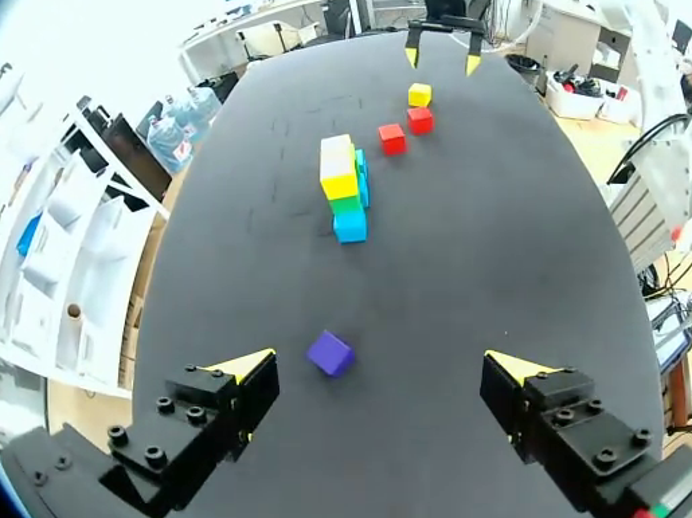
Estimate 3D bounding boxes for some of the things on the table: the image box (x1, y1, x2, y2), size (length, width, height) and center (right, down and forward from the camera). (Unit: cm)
1. purple cube: [308, 330, 355, 377]; [3.4, 3.2, 2.9]; [-1.2, 9.0, 25.3] cm

